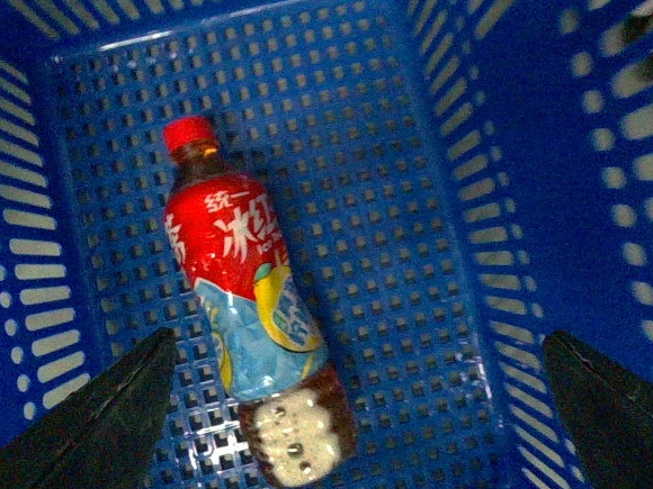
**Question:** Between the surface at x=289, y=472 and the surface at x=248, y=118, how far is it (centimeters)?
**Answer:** 23.2 centimeters

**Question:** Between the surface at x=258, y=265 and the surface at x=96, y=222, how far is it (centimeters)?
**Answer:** 13.7 centimeters

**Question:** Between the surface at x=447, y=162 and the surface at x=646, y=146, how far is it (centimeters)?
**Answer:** 15.0 centimeters

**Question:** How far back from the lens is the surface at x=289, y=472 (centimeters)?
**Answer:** 24.7 centimeters

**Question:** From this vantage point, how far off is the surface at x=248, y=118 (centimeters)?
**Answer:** 31.9 centimeters

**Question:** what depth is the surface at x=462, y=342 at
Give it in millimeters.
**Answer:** 318 millimeters

